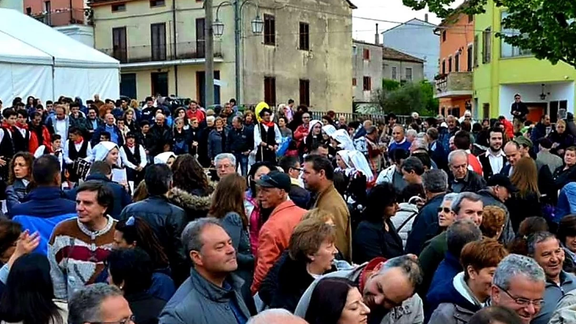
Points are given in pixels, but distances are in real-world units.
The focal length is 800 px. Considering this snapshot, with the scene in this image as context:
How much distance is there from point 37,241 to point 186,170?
1.81 m

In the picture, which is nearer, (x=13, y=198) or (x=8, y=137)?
(x=13, y=198)

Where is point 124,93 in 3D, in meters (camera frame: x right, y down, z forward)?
(-9.51, -3.98, 48.18)

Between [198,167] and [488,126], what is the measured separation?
28.6 feet

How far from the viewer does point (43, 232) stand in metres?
5.92

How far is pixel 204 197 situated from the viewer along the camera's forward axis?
6357 mm

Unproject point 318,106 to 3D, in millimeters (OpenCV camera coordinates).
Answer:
(1769, -3141, 46097)

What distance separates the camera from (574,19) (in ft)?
55.8

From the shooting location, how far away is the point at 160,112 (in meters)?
16.5

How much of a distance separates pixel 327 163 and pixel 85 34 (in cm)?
4420

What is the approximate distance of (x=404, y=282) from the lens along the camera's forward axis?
397cm

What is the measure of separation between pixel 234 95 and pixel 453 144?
104 ft

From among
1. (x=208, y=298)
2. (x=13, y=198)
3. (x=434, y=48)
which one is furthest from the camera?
(x=434, y=48)

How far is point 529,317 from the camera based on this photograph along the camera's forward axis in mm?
3629

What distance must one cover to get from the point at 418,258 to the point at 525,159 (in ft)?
9.80

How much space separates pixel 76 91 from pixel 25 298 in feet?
70.7

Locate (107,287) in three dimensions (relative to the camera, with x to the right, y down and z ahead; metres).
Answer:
(-0.77, 0.54, 3.48)

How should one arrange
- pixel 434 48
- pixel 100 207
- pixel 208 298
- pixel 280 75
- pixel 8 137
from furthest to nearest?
1. pixel 434 48
2. pixel 280 75
3. pixel 8 137
4. pixel 100 207
5. pixel 208 298

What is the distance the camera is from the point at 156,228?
581cm

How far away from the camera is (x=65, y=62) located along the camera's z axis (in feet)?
79.3

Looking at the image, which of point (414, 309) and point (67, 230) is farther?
point (67, 230)

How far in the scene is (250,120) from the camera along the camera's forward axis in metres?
15.2

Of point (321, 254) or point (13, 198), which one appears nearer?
point (321, 254)
